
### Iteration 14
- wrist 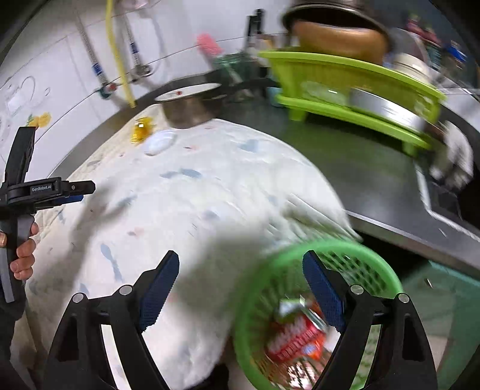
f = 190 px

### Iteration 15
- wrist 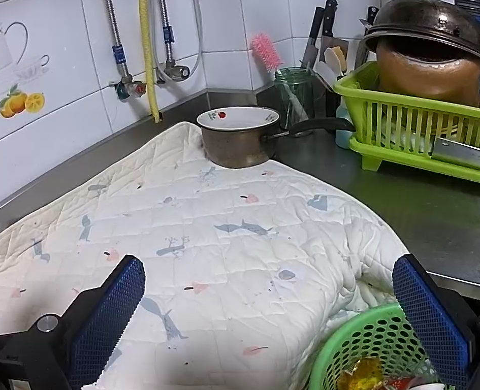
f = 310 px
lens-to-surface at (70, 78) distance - 54.5 cm.
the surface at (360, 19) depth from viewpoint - 66.5 cm.
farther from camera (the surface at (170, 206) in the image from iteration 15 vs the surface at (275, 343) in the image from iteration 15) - The surface at (170, 206) in the image from iteration 15.
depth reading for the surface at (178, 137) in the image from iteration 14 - 43.9 cm.
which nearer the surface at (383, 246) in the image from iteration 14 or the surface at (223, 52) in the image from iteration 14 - The surface at (383, 246) in the image from iteration 14.
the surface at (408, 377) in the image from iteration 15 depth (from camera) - 42.7 cm.
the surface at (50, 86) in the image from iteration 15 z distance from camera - 51.5 cm.
